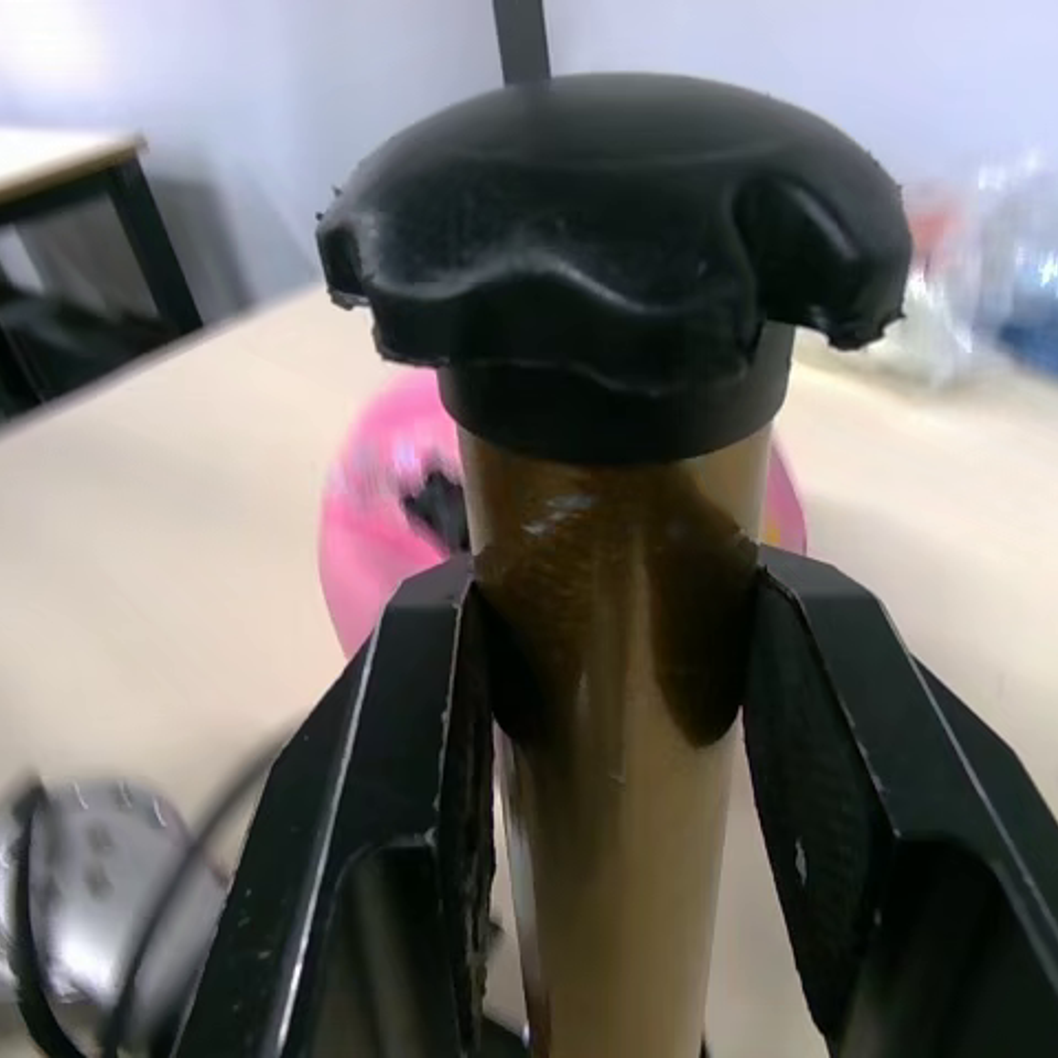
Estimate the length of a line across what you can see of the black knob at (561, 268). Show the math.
Physical size ≈ 4.4 cm
Edges: (325, 268), (909, 268)
Size in pixels = 909 - 325 = 584 px
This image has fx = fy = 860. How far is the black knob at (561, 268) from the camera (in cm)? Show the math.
Distance = focal length · physical size / size in pixels = 860 · 4.4 / 584 = 6.5 cm
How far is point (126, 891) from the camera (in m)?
0.226
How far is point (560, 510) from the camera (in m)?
0.072
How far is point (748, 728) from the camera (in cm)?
8.7
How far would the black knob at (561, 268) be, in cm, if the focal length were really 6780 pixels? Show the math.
Distance = focal length · physical size / size in pixels = 6780 · 4.4 / 584 = 51.1 cm
